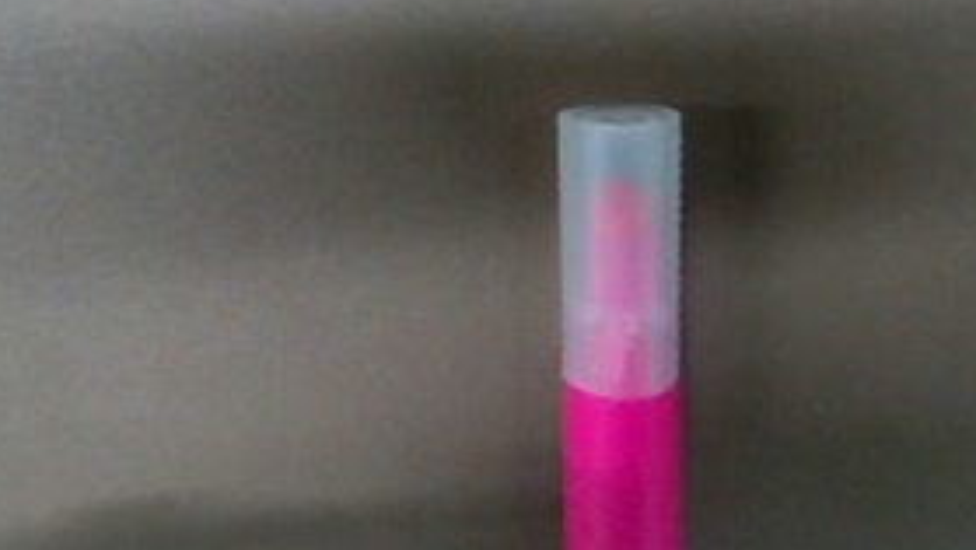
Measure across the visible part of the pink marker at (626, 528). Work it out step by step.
Physical size ~ 1.5 cm
Opposite edges: (564, 528), (680, 528)
Size in pixels = 680 - 564 = 116 px
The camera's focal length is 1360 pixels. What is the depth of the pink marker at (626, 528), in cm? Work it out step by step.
Distance = focal length * physical size / size in pixels = 1360 * 1.5 / 116 = 17.6 cm
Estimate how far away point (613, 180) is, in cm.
16.7
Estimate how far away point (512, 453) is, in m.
0.18
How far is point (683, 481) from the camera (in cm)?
18.3
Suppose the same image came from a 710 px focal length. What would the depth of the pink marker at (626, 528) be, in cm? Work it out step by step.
Distance = focal length * physical size / size in pixels = 710 * 1.5 / 116 = 9.2 cm
